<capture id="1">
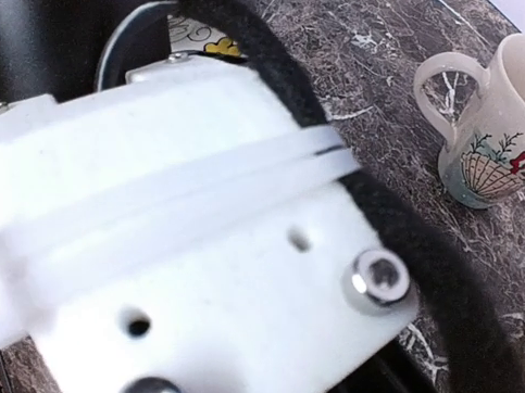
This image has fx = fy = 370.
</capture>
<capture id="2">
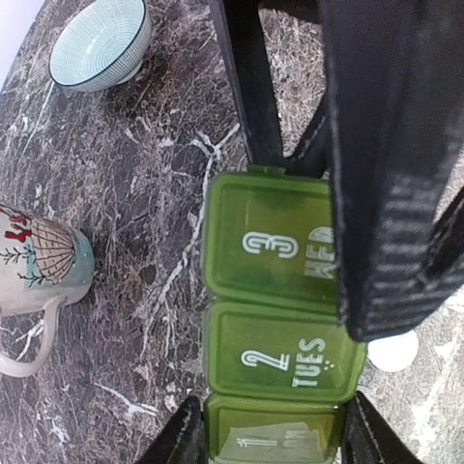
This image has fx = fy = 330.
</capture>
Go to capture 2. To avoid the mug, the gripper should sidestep right.
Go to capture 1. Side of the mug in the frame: right.
